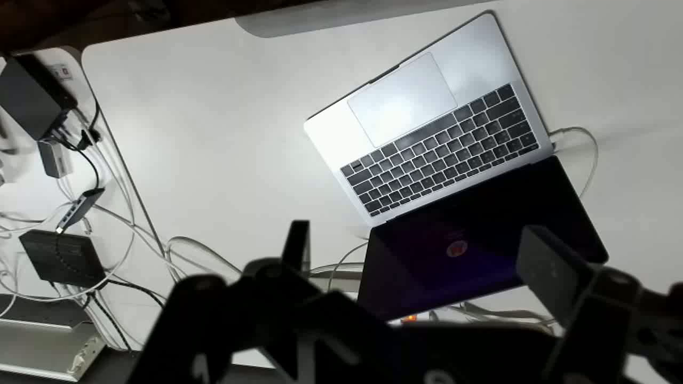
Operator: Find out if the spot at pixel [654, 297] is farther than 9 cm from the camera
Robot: yes
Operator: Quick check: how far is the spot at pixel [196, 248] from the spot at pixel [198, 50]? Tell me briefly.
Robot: Roughly 40.8 cm.
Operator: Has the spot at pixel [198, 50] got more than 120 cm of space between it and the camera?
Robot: no
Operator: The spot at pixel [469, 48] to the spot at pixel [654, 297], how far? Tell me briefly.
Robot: Estimated: 45.5 cm.
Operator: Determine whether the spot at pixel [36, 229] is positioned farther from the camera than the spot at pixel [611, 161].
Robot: yes
